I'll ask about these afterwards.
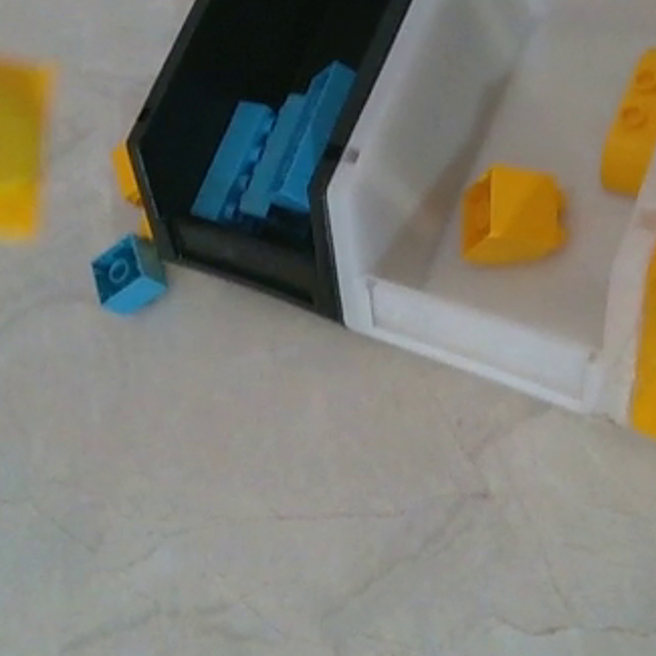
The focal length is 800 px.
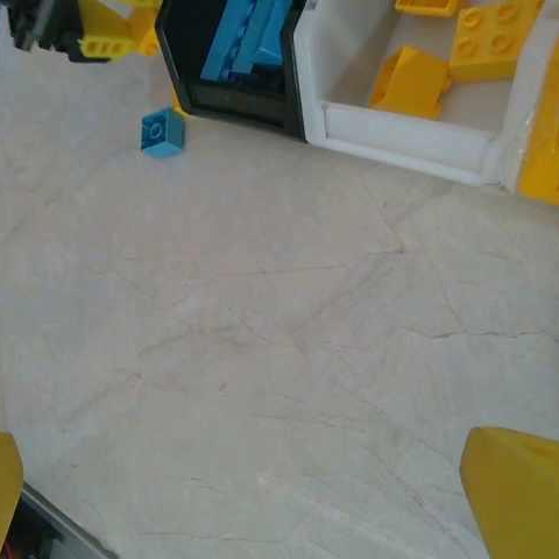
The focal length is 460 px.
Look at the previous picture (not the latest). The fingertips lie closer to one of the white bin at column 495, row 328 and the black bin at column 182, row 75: the white bin.
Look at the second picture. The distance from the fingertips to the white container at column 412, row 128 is 20 cm.
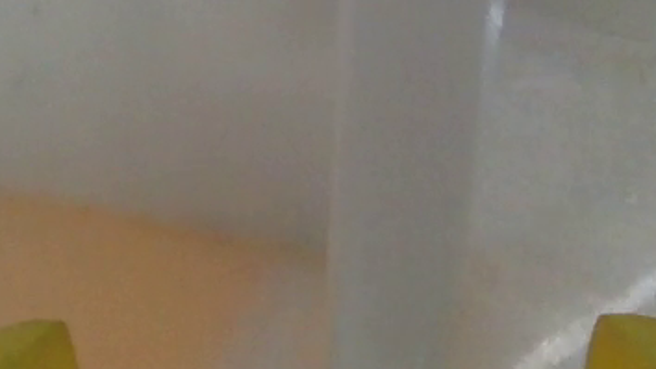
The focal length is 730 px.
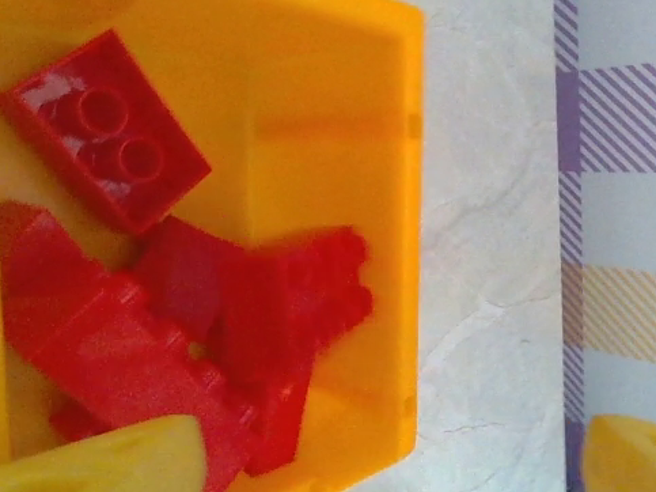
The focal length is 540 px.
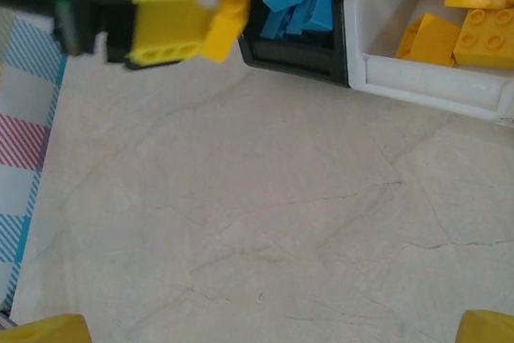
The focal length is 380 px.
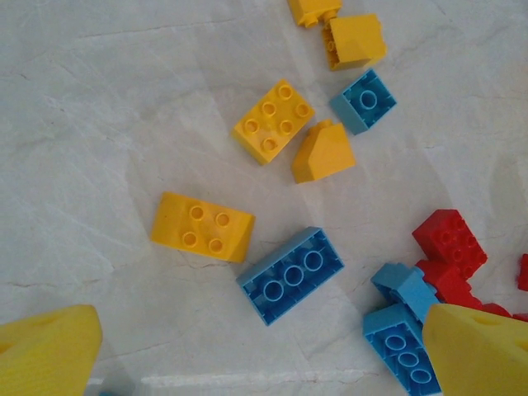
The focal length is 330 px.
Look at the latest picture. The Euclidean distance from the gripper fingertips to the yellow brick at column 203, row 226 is 11 cm.
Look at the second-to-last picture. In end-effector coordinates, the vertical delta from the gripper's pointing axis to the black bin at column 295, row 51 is 4 cm up.
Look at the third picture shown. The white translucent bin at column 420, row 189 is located 5 cm from the end effector's fingertips.
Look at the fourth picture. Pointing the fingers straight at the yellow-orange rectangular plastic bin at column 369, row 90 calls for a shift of 1 cm to the left and 4 cm up.
